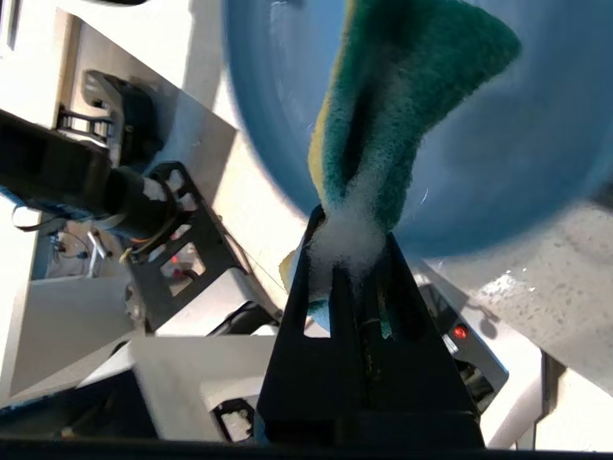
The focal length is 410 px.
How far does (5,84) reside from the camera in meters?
1.209

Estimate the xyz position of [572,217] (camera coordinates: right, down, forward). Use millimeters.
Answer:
(179, -8, 276)

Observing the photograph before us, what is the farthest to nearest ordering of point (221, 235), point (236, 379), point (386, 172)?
point (221, 235) > point (236, 379) > point (386, 172)

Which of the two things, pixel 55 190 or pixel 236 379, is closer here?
pixel 236 379

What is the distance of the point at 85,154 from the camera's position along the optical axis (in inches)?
18.17

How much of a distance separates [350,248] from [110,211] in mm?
491

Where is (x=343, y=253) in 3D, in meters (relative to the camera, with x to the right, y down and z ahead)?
(0.009, 0.006, 0.106)

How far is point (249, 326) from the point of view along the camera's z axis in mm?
505

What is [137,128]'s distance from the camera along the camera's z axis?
2257 mm

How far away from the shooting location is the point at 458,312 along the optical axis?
3.122 feet

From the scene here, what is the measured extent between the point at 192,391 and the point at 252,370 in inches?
3.78

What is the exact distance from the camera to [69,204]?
1.504ft

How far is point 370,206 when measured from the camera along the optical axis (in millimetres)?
105

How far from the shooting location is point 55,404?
23.5 cm

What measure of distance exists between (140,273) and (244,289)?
0.189 m

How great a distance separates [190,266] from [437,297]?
25.18 inches

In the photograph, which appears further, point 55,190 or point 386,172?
point 55,190

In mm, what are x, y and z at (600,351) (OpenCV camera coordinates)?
(193, 80, 269)

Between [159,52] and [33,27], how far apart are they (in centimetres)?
67.5

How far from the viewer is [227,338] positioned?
15.06 inches

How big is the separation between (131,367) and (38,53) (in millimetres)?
1089

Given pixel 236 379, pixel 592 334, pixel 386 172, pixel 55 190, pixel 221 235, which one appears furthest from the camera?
pixel 221 235

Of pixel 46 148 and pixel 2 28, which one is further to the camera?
pixel 2 28
